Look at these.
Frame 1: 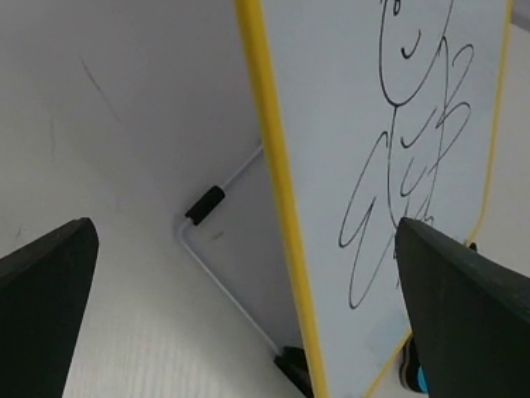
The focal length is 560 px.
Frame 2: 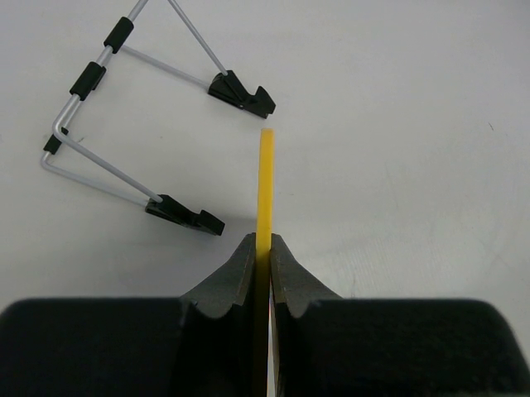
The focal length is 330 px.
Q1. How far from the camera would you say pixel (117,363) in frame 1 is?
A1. 29.4 centimetres.

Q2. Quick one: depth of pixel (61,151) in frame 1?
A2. 29.8 centimetres.

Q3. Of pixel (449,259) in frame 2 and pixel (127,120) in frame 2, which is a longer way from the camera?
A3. Pixel (449,259) in frame 2.

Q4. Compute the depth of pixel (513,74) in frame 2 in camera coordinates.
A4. 53.3 centimetres.

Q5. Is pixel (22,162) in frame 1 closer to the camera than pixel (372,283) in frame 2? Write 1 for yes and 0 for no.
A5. 1

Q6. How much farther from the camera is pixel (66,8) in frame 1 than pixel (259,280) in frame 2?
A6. 19.7 centimetres.

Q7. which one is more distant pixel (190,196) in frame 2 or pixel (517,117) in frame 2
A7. Pixel (517,117) in frame 2.

